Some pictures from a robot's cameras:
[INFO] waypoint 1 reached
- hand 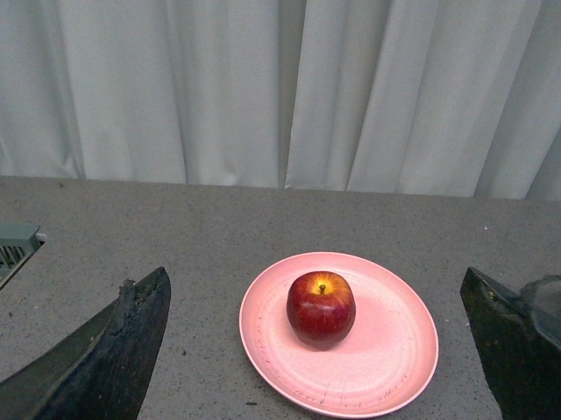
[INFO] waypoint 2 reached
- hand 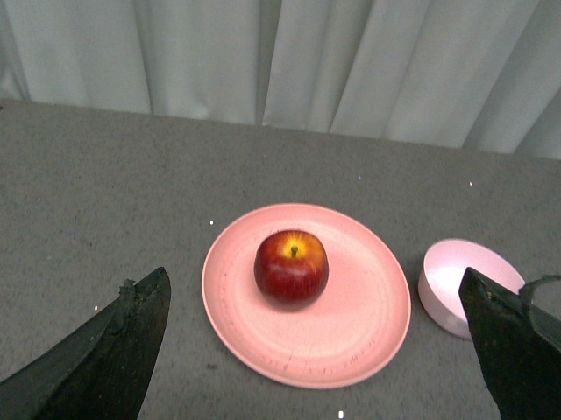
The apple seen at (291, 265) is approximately 2.9 inches in width.
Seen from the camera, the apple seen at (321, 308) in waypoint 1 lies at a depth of 14.3 inches.
